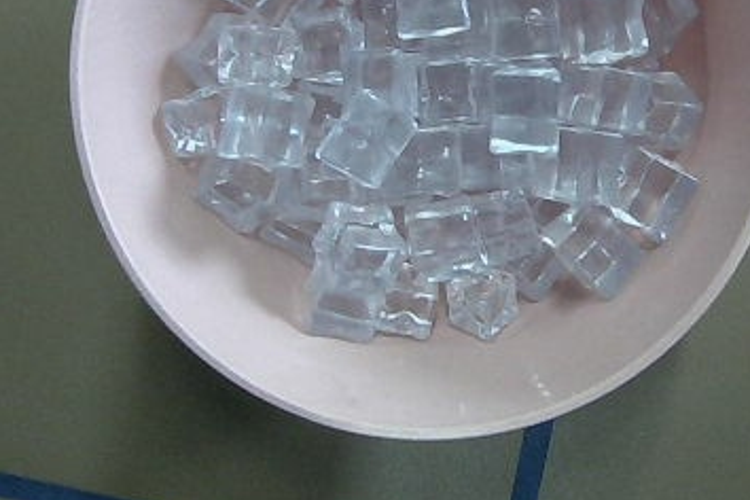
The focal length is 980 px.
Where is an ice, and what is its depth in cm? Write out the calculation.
Position in the image: (600, 9)
Endpoints: (559, 25), (641, 18)
Apparent size = √((641 - 559)² + (25 - 18)²) = 82 px
Actual size ≈ 2.6 cm
Distance from the camera = focal length × actual size / apparent size = 980 × 2.6 / 82 = 31.1 cm
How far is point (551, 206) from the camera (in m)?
0.32
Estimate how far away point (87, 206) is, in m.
0.38
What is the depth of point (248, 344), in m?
0.30
